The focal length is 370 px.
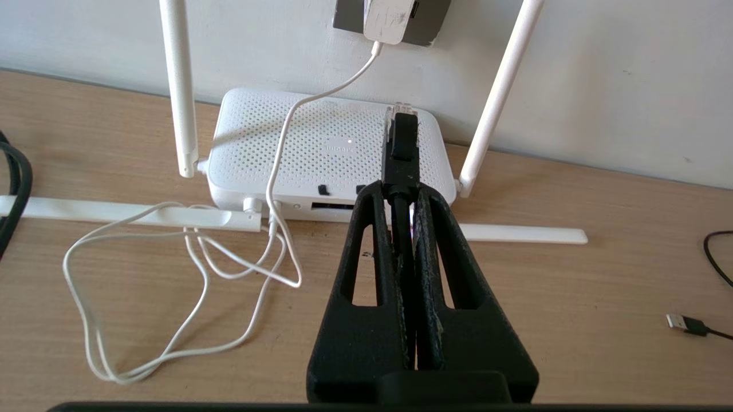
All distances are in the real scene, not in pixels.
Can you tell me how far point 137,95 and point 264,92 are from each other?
124mm

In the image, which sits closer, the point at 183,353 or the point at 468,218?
the point at 183,353

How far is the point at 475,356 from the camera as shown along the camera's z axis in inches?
2.78

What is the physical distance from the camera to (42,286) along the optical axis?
24.8 centimetres

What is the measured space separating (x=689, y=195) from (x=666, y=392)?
0.848 ft

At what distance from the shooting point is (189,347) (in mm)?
234

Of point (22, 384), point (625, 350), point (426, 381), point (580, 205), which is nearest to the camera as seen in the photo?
point (426, 381)

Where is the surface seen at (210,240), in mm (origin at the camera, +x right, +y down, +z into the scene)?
(-110, 21, 260)

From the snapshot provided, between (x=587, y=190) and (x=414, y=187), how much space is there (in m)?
0.36

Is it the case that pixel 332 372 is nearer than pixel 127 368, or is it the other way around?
pixel 332 372

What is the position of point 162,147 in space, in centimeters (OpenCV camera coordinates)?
(-17.7, -5.4, 32.1)

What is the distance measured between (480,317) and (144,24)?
34.1cm

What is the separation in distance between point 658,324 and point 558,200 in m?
0.14

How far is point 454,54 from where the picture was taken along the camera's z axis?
0.32 meters

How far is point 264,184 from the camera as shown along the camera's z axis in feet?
0.91

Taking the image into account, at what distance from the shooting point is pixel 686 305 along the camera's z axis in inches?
12.76

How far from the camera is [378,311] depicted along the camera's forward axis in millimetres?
79

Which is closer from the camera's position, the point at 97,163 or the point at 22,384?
the point at 22,384

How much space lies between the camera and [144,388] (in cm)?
21.8

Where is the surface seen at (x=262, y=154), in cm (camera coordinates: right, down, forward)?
(-8.2, -4.4, 29.3)

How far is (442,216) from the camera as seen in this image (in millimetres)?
104

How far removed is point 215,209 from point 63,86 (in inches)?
8.56

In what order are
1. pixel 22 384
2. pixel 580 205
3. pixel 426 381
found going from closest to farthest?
1. pixel 426 381
2. pixel 22 384
3. pixel 580 205
